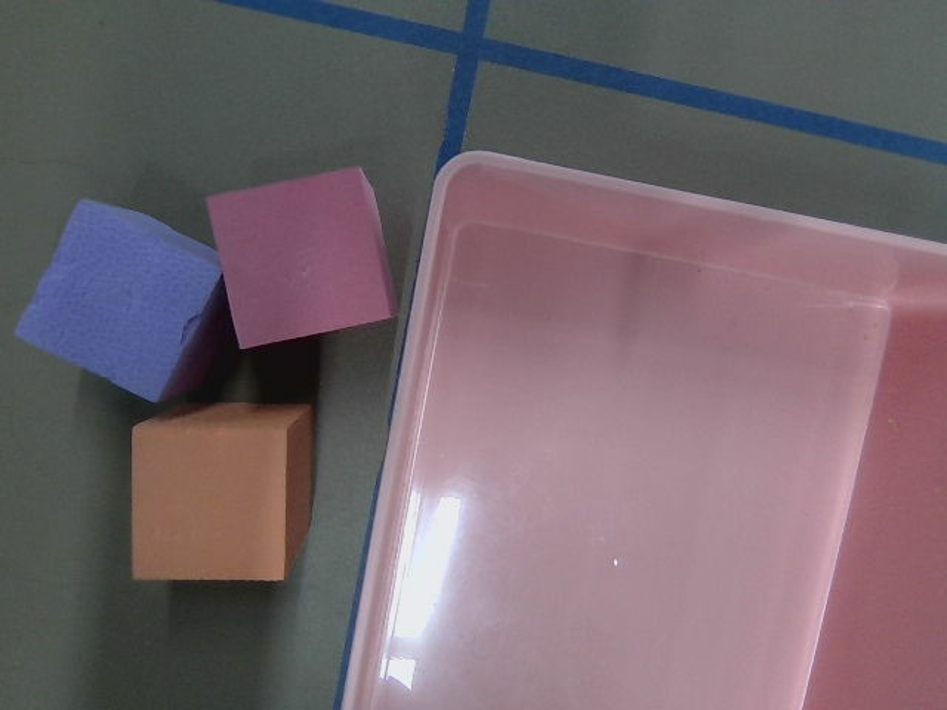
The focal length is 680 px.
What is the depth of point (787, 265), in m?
0.30
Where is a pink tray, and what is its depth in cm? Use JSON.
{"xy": [648, 376], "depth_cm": 32.8}
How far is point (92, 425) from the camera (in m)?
0.31
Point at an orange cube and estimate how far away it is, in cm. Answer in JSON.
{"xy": [222, 472], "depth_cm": 26.2}
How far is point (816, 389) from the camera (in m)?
0.33
